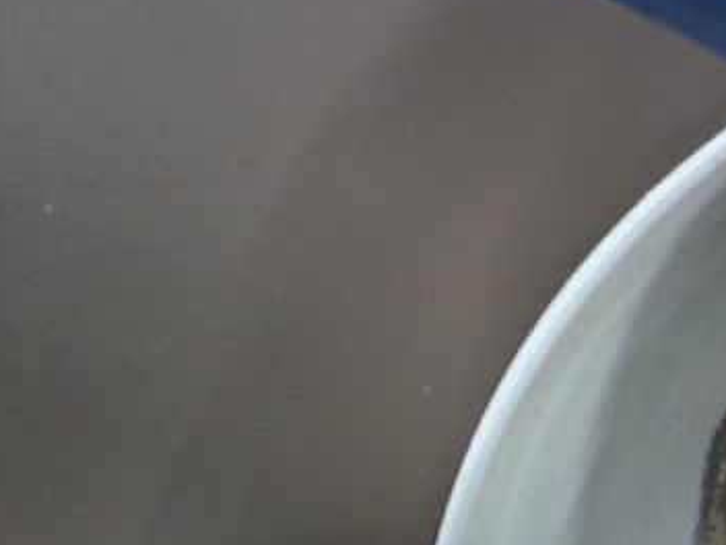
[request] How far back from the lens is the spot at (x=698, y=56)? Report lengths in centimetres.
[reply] Around 15.2 cm.
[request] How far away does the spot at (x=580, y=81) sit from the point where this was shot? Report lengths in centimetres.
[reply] 15.0 cm, roughly.
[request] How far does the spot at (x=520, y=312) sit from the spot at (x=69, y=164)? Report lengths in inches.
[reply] roughly 2.9 in
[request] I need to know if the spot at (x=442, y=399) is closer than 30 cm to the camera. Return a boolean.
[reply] True
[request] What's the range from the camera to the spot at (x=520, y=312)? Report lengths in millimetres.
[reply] Its depth is about 156 mm.
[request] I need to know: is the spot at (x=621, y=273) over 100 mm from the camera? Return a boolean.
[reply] True
